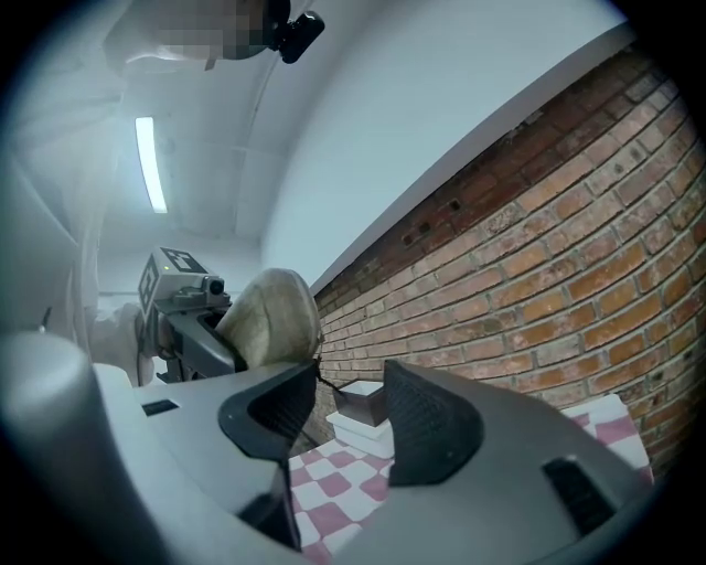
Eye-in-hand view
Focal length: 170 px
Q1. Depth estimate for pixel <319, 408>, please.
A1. It's roughly 1186 mm from the lens.

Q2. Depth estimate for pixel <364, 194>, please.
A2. It's roughly 543 mm from the lens.

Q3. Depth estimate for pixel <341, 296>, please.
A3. It's roughly 914 mm from the lens.

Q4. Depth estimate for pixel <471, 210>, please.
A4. It's roughly 393 mm from the lens.

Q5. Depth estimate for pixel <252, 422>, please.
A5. It's roughly 38 mm from the lens.

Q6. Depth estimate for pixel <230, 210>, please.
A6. It's roughly 1968 mm from the lens.

